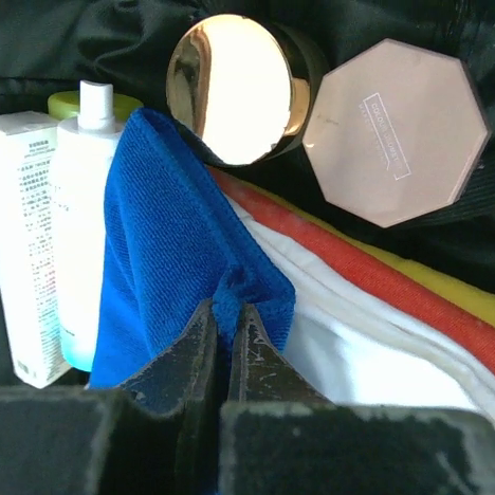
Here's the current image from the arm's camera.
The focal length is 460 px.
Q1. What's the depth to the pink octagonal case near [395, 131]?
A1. 16.6 cm

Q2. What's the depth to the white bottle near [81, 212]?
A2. 20.8 cm

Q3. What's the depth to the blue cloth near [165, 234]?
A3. 17.2 cm

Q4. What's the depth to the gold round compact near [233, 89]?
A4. 17.2 cm

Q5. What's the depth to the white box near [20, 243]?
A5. 23.4 cm

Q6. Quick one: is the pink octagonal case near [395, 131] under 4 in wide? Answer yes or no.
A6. yes

